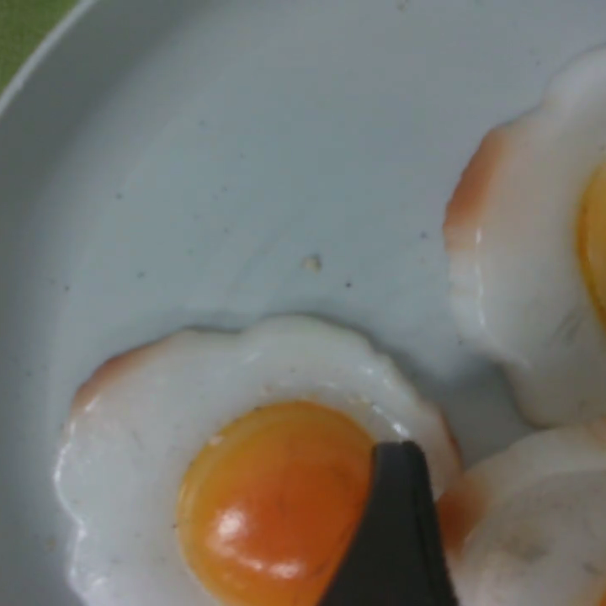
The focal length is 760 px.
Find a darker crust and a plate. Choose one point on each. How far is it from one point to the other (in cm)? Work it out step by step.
Darker crust: at (470, 192), depth ≈ 12.6 cm
Plate: at (223, 140), depth ≈ 12.3 cm
Gap across the image ≈ 4.1 cm
Depth gap = 12.6 − 12.3 = 0.3 cm
Distance = √(gap across the image² + depth gap²) = √(4.1² + 0.3²) = 4.1 cm
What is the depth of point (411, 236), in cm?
12.7
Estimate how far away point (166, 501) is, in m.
0.128
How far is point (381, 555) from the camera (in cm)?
8.9
